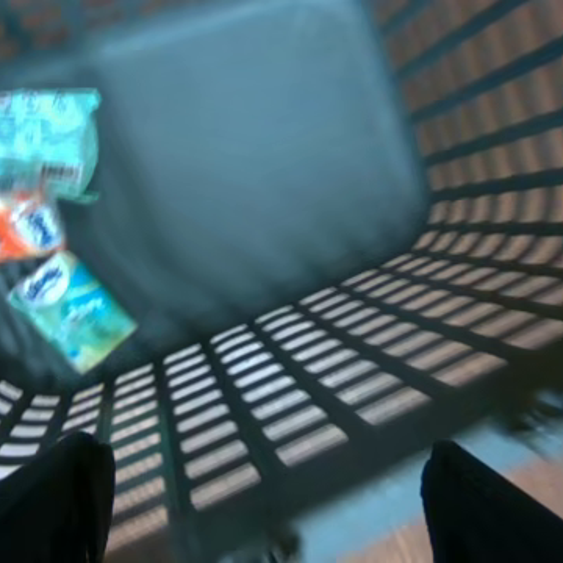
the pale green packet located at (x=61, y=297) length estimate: 0.073 m.
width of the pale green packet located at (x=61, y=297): 0.050 m.
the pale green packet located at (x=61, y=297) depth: 0.340 m.
